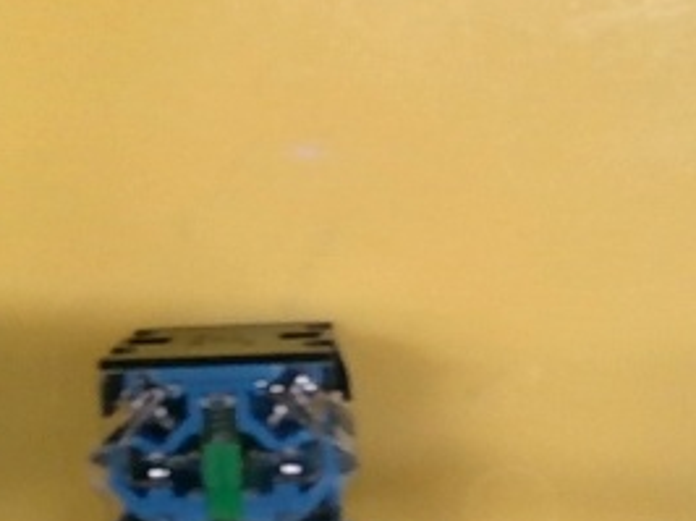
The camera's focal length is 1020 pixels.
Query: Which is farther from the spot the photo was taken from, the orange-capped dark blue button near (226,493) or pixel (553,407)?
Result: Farther: pixel (553,407)
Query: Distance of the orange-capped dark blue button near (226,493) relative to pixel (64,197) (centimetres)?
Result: Approximately 5.8 cm.
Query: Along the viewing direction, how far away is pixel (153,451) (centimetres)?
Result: Roughly 13.6 cm.
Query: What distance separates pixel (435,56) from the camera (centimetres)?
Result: It's about 16.1 cm away.
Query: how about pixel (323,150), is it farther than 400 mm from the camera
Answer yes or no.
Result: no
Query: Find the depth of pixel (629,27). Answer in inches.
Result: About 6.4 in.
